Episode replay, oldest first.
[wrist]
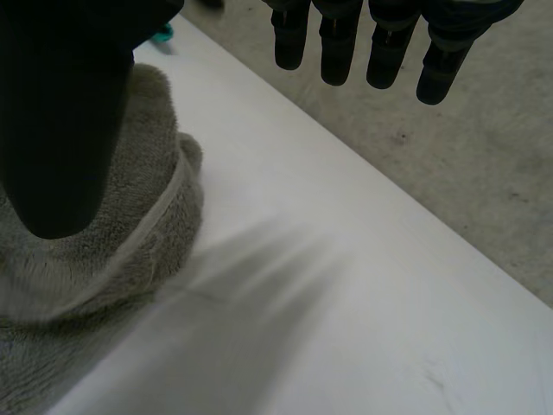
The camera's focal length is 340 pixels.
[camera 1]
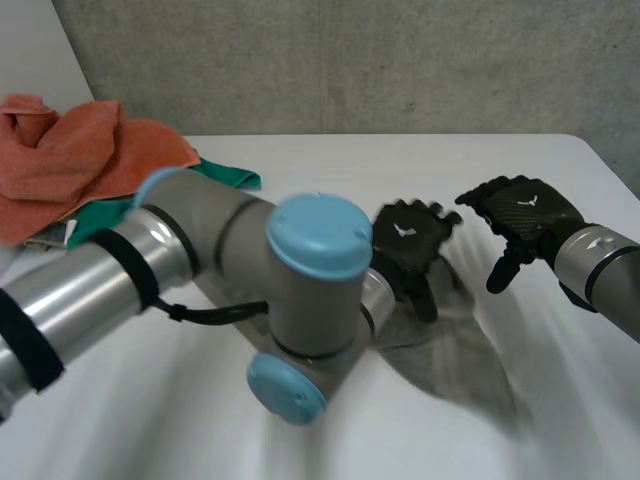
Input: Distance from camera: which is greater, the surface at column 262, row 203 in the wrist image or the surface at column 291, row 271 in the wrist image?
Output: the surface at column 262, row 203 in the wrist image
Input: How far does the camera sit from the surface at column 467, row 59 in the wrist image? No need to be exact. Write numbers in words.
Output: fifty-four centimetres
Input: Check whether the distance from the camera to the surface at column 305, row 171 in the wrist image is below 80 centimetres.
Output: yes
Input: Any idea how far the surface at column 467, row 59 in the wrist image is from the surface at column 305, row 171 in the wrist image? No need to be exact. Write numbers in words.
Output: thirty-three centimetres
